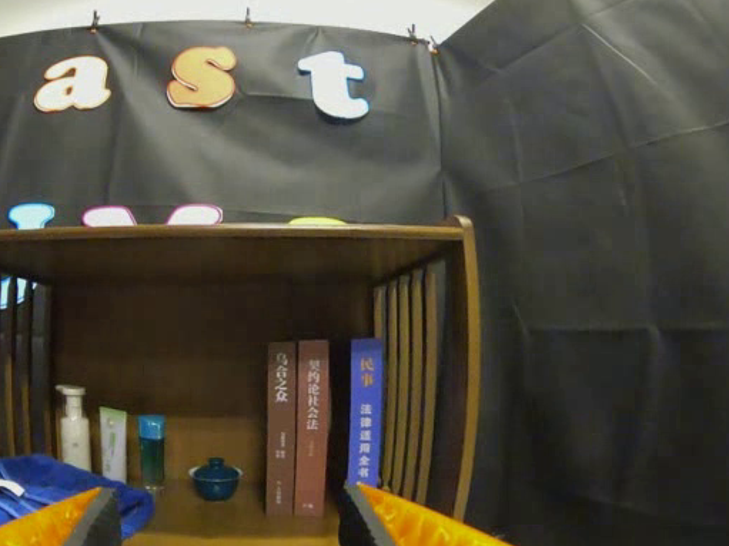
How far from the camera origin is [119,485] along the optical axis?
0.439 meters

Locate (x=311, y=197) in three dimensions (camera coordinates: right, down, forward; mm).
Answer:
(-129, -224, 1188)

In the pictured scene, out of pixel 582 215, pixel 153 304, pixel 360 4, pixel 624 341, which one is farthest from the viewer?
pixel 360 4

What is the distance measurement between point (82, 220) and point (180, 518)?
34.50 inches

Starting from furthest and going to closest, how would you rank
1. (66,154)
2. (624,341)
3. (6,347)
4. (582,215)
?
(66,154) > (582,215) > (624,341) > (6,347)

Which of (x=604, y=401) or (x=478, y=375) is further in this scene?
(x=604, y=401)

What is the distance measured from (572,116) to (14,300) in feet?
3.855

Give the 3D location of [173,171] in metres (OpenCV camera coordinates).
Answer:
(-0.473, -0.306, 1.097)

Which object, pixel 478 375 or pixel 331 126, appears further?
pixel 331 126

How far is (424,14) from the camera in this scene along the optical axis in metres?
1.553

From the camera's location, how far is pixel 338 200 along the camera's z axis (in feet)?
3.963

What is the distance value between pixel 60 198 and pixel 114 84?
1.437 feet

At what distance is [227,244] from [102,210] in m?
0.787

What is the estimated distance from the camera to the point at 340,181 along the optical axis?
4.011ft

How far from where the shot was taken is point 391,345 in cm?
63.7

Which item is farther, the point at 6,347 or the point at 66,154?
the point at 66,154

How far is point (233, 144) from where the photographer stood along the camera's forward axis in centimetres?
116.3

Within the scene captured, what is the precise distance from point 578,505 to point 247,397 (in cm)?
72.1

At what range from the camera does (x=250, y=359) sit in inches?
27.77

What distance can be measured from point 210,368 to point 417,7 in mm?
1691

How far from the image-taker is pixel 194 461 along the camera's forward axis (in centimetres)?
65.2

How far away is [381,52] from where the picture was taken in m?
1.422

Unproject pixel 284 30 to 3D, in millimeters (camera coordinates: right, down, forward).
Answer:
(-202, -923, 1341)
